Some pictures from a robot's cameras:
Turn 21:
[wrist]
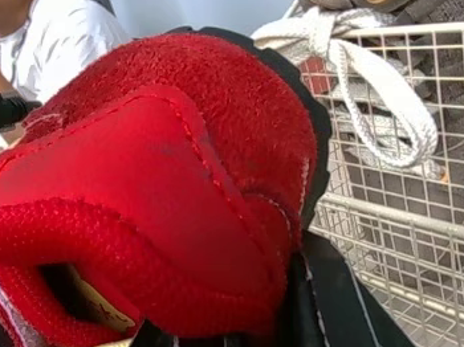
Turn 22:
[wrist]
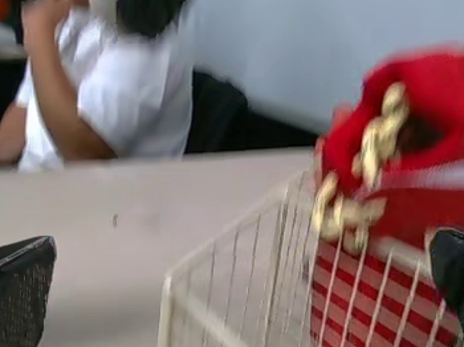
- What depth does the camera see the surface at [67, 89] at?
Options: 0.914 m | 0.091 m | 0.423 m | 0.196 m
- 0.914 m
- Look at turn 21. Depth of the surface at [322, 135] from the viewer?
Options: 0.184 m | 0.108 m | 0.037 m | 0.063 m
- 0.108 m
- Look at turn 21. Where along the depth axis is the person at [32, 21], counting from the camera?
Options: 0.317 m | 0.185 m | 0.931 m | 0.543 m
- 0.931 m
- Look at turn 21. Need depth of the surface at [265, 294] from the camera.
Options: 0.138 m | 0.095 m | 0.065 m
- 0.065 m
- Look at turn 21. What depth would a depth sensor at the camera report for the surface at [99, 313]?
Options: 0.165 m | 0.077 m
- 0.077 m
